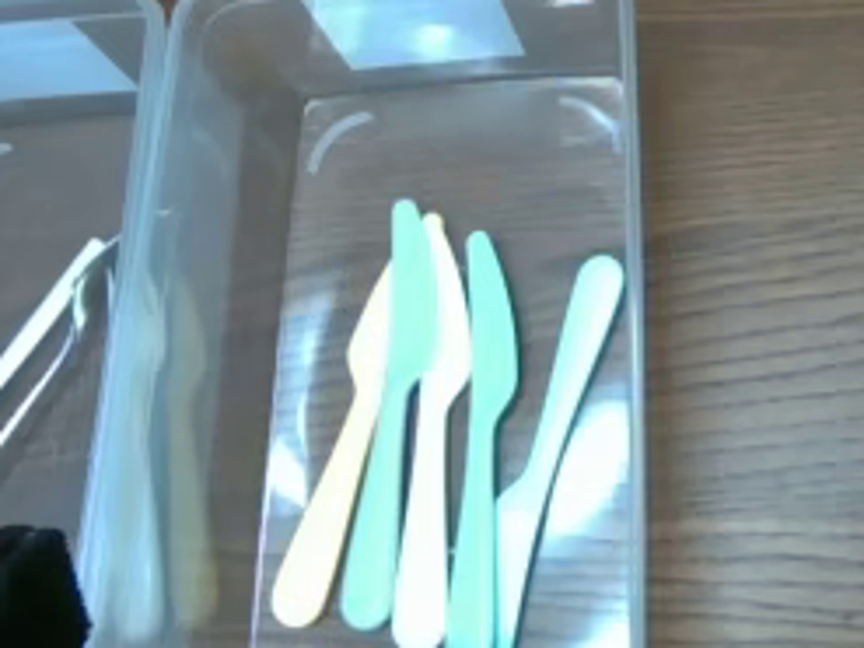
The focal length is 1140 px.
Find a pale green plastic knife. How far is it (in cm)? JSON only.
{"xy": [369, 583], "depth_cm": 44.8}
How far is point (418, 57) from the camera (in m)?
0.505
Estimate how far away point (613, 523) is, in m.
0.447
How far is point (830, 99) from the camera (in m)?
0.498
